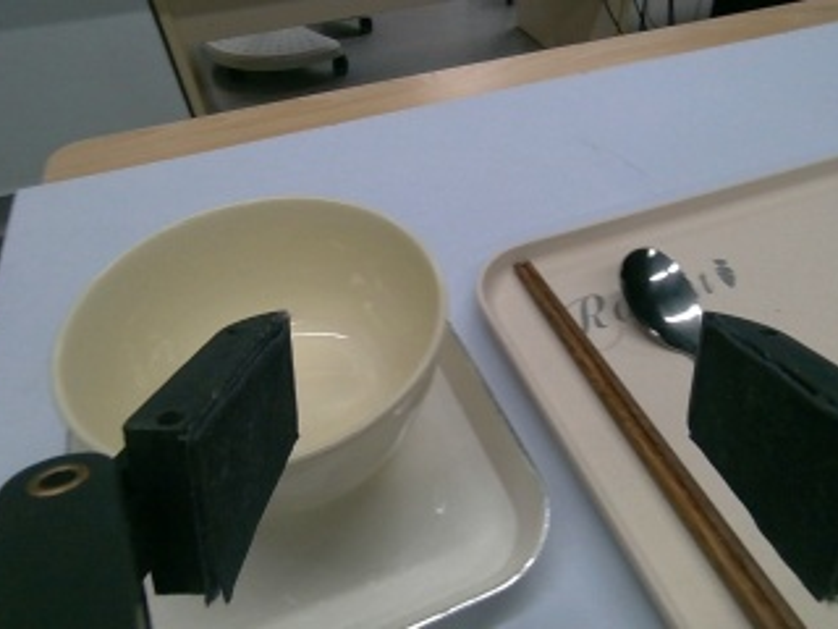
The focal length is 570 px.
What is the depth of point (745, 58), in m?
0.454
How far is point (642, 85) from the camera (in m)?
0.425
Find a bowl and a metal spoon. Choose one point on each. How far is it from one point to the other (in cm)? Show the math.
Bowl: at (312, 258), depth ≈ 23.0 cm
Metal spoon: at (663, 302), depth ≈ 24.8 cm
Gap in the image plane ≈ 15.0 cm
Depth gap = 24.8 - 23.0 = 1.8 cm
Total distance = √(gap in the image plane² + depth gap²) = √(15.0² + 1.8²) = 15.1 cm
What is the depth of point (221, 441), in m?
0.071
